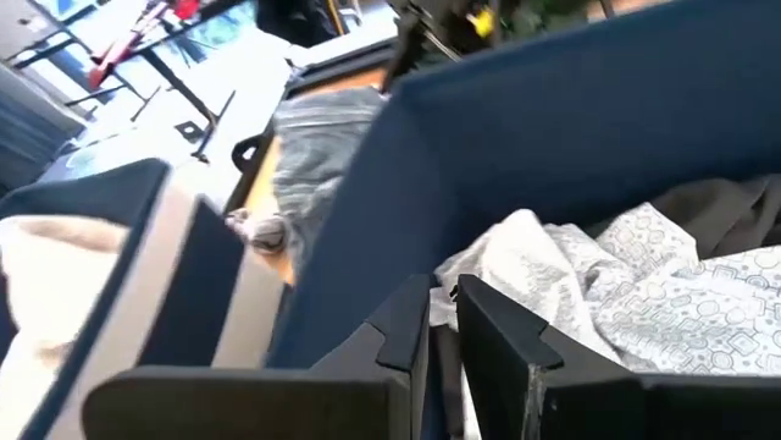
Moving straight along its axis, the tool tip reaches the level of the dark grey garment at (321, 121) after 13 inches.
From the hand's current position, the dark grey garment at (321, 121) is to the left.
